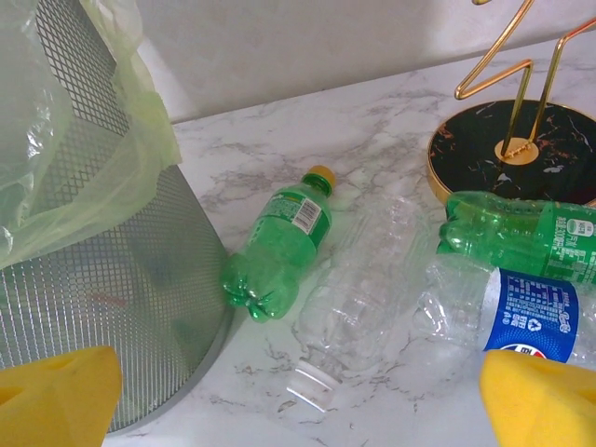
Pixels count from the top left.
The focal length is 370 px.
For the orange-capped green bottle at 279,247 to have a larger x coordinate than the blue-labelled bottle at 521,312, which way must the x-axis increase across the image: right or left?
Left

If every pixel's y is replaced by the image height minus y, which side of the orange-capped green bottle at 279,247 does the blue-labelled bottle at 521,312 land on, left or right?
Right

